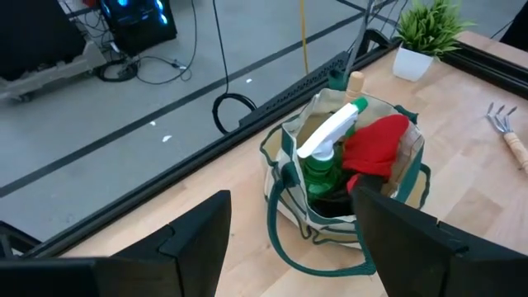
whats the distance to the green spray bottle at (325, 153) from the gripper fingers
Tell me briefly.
The gap is 0.196 metres.
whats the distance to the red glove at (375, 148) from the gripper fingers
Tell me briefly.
The gap is 0.215 metres.
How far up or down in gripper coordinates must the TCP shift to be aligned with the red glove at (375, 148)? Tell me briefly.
You'd move 0.042 metres down.
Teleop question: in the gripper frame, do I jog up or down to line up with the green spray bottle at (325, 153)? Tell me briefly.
The gripper should go down.
